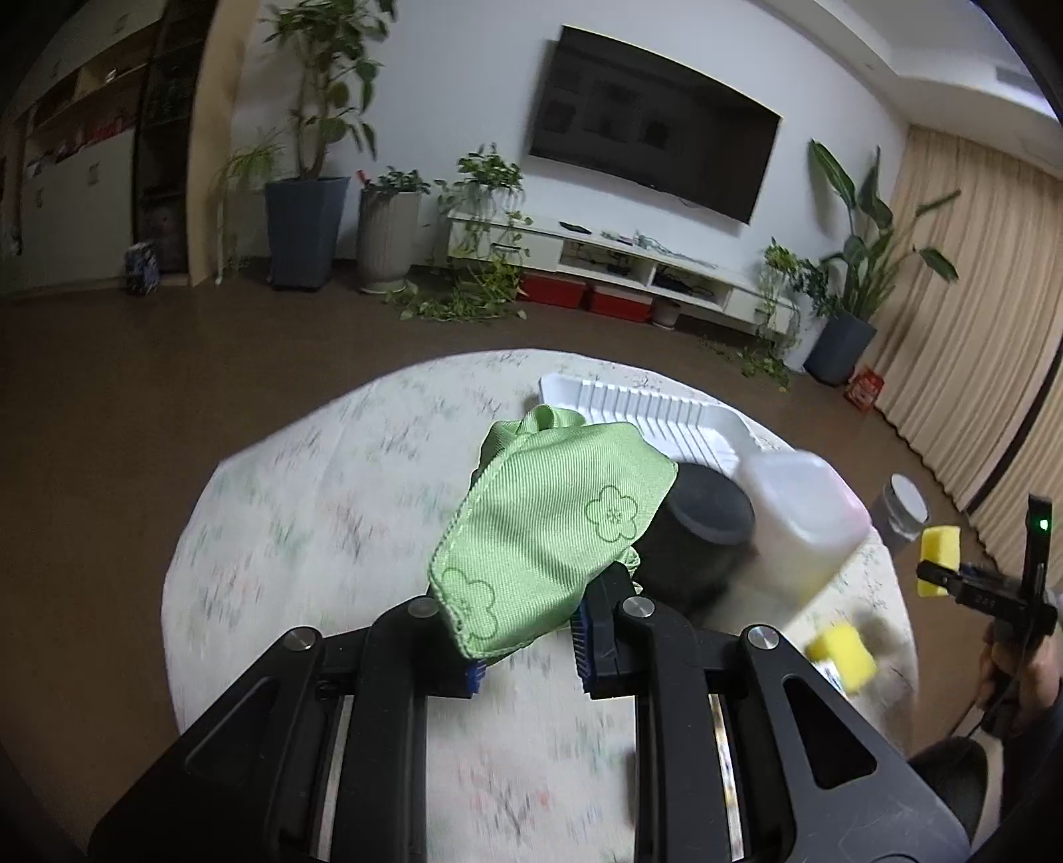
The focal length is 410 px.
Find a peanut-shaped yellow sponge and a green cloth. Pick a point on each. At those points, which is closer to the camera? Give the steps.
Peanut-shaped yellow sponge: at (839, 642), depth ≈ 22.6 cm
Green cloth: at (559, 502), depth ≈ 9.4 cm
Depths: 9.4 < 22.6
Closer to the camera: green cloth
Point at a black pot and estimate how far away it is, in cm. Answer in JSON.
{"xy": [304, 211], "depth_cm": 141.1}
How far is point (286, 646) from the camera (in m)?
0.06
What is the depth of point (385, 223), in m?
1.52
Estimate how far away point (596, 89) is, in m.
1.50
